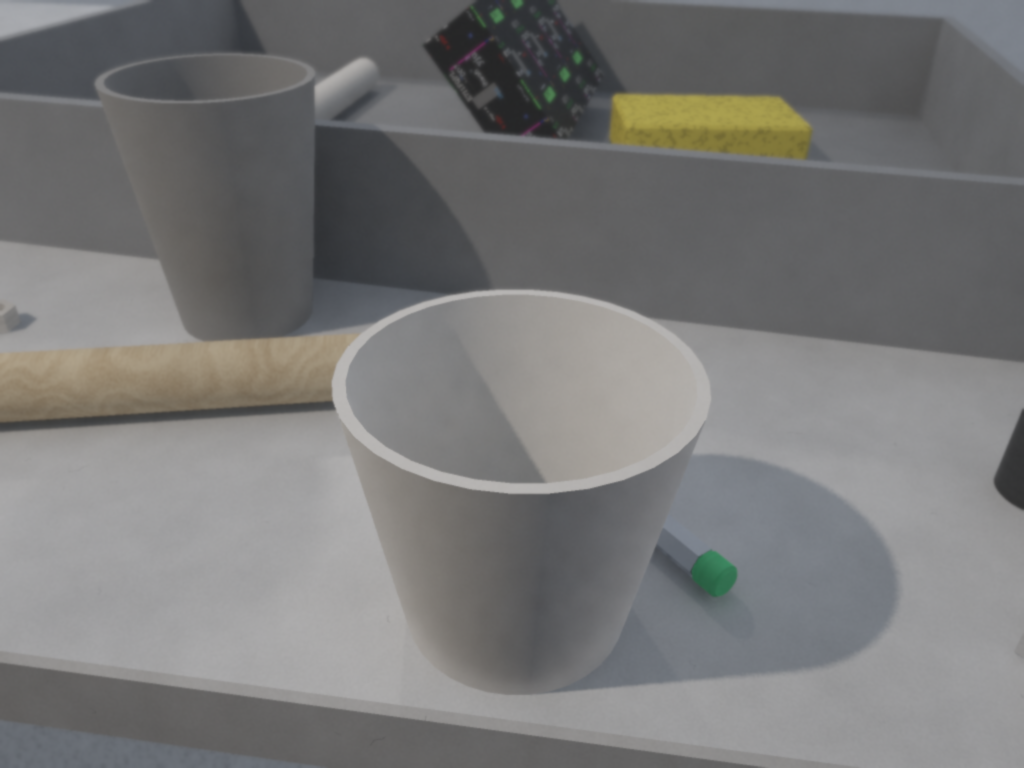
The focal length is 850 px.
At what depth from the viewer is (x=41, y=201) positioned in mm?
425

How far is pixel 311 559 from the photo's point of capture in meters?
0.253

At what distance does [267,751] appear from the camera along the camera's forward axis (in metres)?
0.227

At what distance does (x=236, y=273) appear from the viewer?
1.105 ft

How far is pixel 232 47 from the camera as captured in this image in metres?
0.755

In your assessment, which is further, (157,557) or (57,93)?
(57,93)

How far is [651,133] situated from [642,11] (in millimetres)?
227

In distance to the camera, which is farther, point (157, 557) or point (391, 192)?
point (391, 192)

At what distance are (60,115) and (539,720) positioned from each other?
0.356 meters

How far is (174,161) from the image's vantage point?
306 mm

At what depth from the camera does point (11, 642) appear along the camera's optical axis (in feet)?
0.738

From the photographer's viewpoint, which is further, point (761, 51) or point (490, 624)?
point (761, 51)

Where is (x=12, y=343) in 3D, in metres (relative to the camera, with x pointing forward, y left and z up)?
(0.356, 0.210, 0.017)

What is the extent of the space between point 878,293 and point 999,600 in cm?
15.1

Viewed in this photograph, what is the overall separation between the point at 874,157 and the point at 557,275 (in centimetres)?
31.9

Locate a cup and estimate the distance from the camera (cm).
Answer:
(223, 184), 31.3 cm

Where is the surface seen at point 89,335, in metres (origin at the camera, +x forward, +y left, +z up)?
(0.363, 0.181, 0.021)

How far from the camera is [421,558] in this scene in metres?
0.186
